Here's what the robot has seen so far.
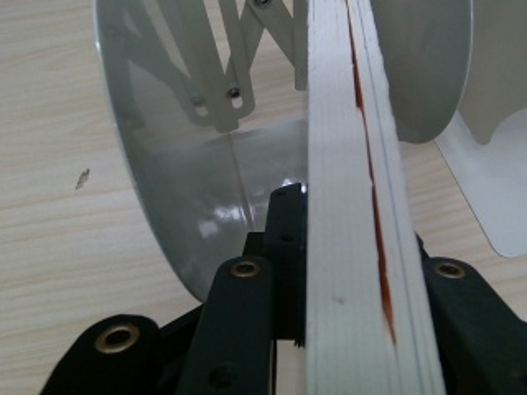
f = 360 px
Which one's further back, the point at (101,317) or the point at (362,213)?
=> the point at (101,317)
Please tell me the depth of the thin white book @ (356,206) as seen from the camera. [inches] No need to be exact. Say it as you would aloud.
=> three inches
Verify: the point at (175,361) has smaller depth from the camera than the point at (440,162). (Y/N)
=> Y
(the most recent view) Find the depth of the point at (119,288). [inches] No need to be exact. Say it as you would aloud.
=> nine inches
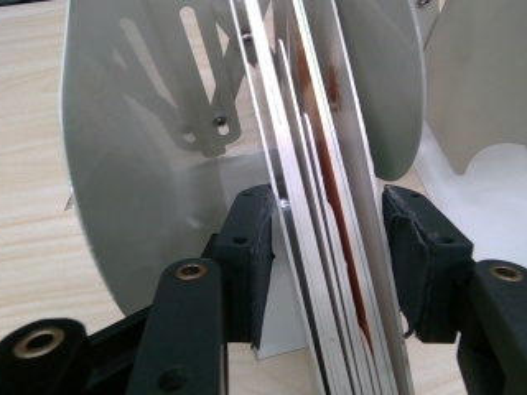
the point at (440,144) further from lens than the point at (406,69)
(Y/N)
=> Y
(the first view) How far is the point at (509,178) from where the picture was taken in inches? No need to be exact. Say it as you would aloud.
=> nine inches
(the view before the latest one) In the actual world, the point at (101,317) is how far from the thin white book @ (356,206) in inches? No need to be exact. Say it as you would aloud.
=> eight inches
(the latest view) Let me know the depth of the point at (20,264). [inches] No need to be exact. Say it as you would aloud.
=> nine inches
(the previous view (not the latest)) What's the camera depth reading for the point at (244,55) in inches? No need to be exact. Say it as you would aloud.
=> eight inches
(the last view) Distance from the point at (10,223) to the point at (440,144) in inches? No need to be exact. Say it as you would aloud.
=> twelve inches
